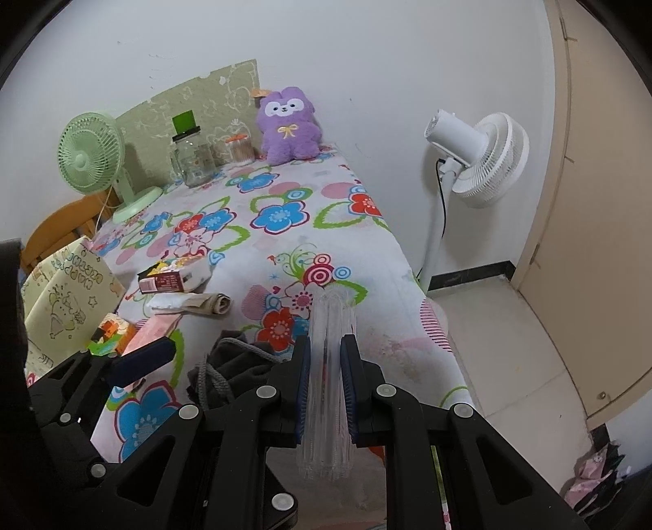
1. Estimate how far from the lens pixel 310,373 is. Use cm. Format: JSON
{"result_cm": 11.7}
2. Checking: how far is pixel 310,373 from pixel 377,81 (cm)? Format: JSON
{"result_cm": 72.5}
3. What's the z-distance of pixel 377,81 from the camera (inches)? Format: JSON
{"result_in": 20.3}
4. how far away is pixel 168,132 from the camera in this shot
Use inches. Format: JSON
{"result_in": 20.8}
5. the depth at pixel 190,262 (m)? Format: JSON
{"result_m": 0.227}
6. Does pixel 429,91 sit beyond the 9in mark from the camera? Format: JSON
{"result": true}
